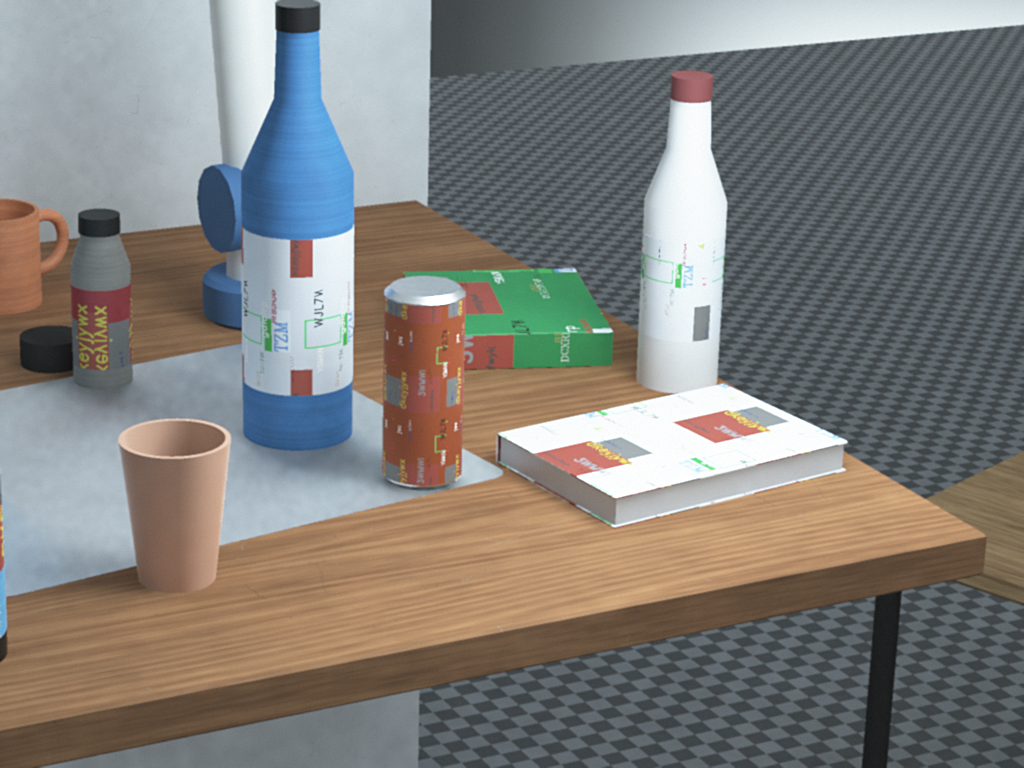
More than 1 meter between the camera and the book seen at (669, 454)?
yep

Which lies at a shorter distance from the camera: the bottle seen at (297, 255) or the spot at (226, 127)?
the bottle seen at (297, 255)

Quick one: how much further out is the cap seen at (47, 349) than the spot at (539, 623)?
about 0.37 meters

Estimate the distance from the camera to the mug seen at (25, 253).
about 2.04 meters

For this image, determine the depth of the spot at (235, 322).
about 2.02 meters

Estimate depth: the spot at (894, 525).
about 1.69 meters

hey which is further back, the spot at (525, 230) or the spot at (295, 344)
the spot at (525, 230)

